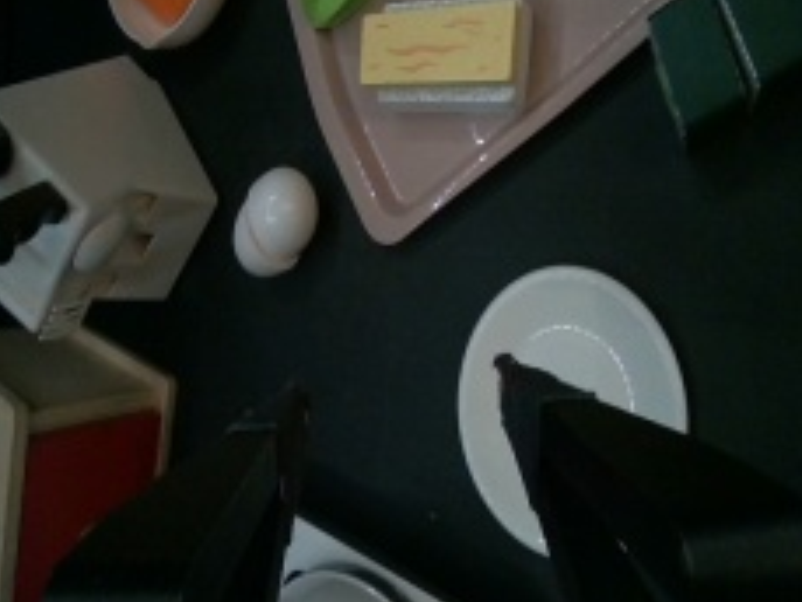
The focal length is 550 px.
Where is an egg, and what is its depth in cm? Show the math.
Pixel: (278, 218)
Opposite edges: (244, 207), (309, 240)
Size in pixels = sqrt((309 - 244)^2 + (240 - 207)^2) = 73 px
Physical size ≈ 3.8 cm
Distance = focal length * physical size / size in pixels = 550 * 3.8 / 73 = 28.6 cm
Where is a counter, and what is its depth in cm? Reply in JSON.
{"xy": [362, 334], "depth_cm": 32.2}
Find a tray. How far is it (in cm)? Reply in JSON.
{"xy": [607, 19], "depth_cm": 26.7}
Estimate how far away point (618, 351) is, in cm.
25.8
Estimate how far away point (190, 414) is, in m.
0.383
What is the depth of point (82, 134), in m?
0.293
